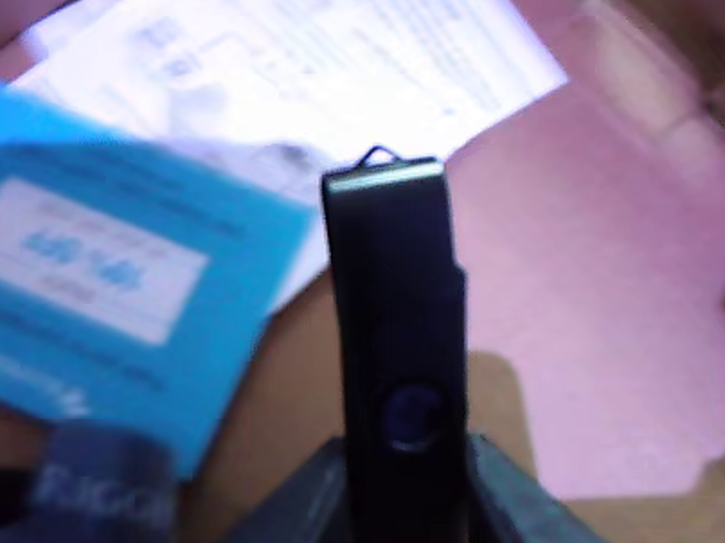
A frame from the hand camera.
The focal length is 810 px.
Report the depth value at the surface at (648, 407).
(1) 24 mm (2) 171 mm (3) 46 mm (4) 89 mm
=> 2
Camera-to-surface at (252, 536) range?
(1) 97 mm (2) 45 mm
=> 1
Depth of the surface at (51, 11) from the viewer?
(1) 192 mm (2) 113 mm
=> 1
I'd like the distance from the camera to the surface at (141, 168).
(1) 374 mm (2) 179 mm
=> 2
does the camera sit more than 90 mm from the surface at (312, 401)
(1) No (2) Yes
=> 2
How far is the surface at (653, 133) from me, looking through this camera?
(1) 191 mm (2) 377 mm (3) 743 mm
=> 1
